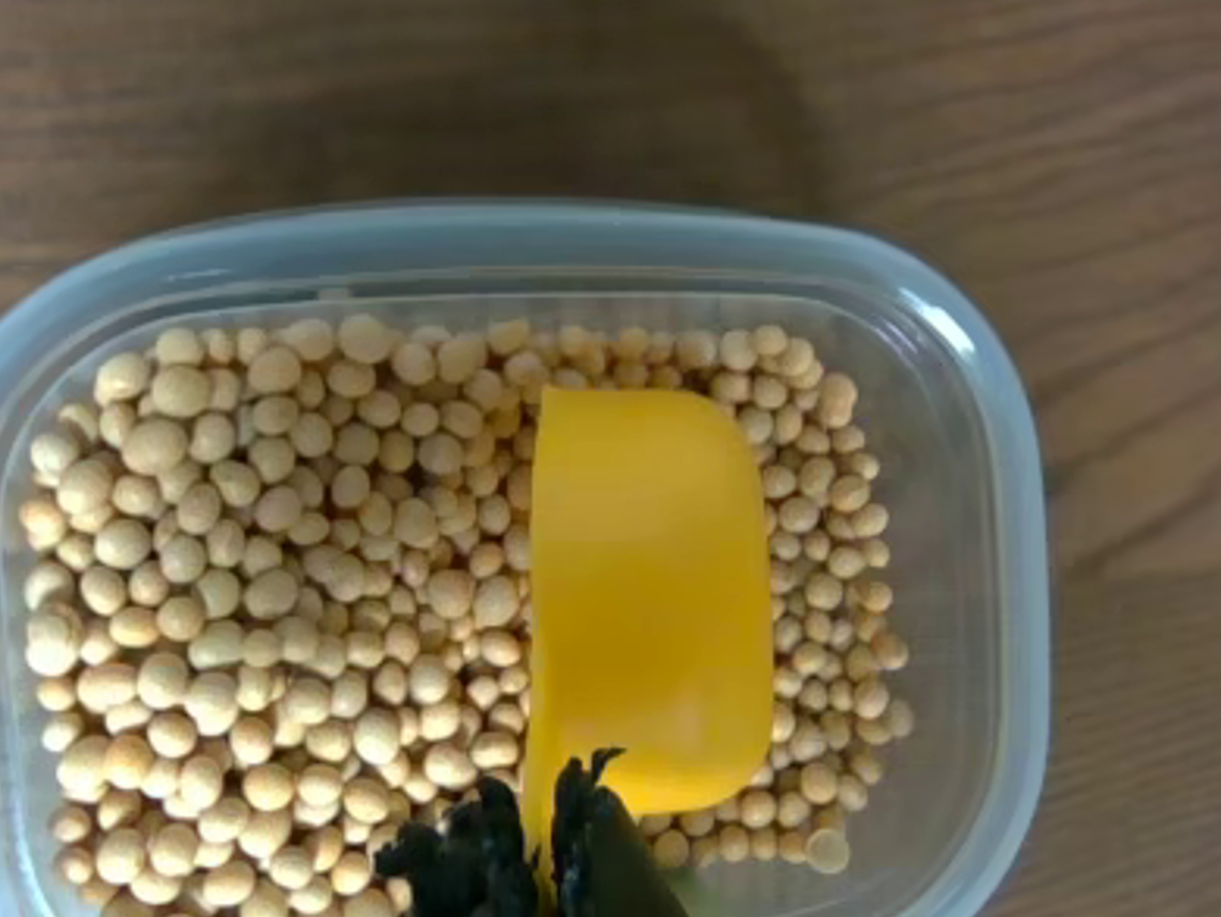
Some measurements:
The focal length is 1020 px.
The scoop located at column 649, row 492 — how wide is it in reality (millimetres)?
roughly 32 millimetres
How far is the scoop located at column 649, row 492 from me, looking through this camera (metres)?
roughly 0.136 metres
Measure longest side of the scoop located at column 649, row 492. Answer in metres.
roughly 0.057 metres
